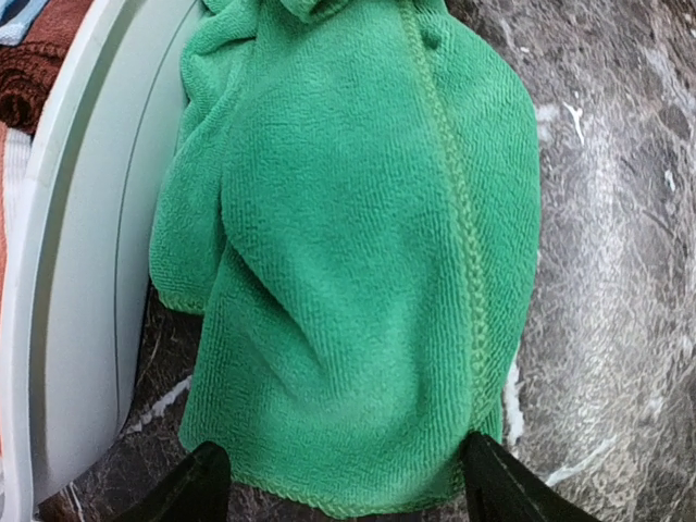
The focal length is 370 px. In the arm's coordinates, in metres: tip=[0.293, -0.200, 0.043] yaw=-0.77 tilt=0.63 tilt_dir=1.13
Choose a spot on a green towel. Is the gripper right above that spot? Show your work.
Green towel: pixel (346, 222)
Spot straight below the gripper: (352, 453)
Error right in the picture ≈ 0.002 m
Error up in the picture ≈ 0.065 m
Picture right, in the arm's axes = (cos(yaw), sin(yaw)) = (cos(-0.77), sin(-0.77)) = (0.718, -0.696)
Picture up, in the arm's axes = (-sin(yaw), cos(yaw)) = (0.696, 0.718)
Move = error right × picture right + error up × picture up = 0.002 × (0.718, -0.696) + 0.065 × (0.696, 0.718) = (0.047, 0.045) m
New position = tip + move = (0.293, -0.200) + (0.047, 0.045) = (0.340, -0.155) m
Length of the move = √(0.047² + 0.045²) = 0.065 m
Lined up (within 0.02 m)? 0.065 ≥ 0.02, so no
